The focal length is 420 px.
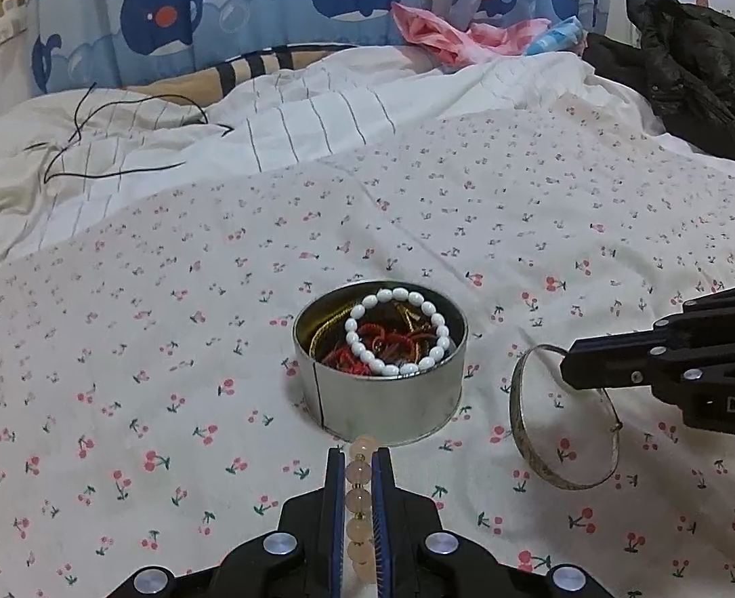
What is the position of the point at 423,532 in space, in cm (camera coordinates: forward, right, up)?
(8.0, 1.3, -5.0)

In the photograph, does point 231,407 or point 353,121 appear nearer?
point 231,407

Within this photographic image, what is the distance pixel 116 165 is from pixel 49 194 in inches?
5.46

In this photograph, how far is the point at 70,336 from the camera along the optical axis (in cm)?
29.7

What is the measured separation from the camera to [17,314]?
1.123 ft

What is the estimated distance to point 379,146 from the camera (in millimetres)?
556

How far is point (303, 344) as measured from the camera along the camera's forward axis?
0.777 ft

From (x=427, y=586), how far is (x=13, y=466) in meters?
0.293

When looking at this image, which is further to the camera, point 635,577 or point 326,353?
point 326,353

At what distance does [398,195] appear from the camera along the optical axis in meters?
0.444

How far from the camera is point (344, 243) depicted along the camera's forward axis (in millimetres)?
388

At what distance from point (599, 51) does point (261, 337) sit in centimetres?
115.4

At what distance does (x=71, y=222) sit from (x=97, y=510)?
49.0 centimetres

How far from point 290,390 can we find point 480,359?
122mm

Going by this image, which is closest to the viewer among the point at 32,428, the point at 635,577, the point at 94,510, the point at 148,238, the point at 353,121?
the point at 635,577

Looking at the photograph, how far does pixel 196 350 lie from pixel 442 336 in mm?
172

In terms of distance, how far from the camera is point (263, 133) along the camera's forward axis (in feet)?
1.976

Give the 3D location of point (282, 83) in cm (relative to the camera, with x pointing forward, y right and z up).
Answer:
(81.8, -17.7, 47.9)

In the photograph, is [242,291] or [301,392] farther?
[242,291]

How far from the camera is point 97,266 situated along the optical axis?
392mm

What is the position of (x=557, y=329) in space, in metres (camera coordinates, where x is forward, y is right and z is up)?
(0.260, 0.128, -0.018)

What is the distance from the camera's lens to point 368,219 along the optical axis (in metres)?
0.405

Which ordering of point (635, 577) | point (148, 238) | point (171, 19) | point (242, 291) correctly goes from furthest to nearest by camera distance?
1. point (171, 19)
2. point (148, 238)
3. point (242, 291)
4. point (635, 577)
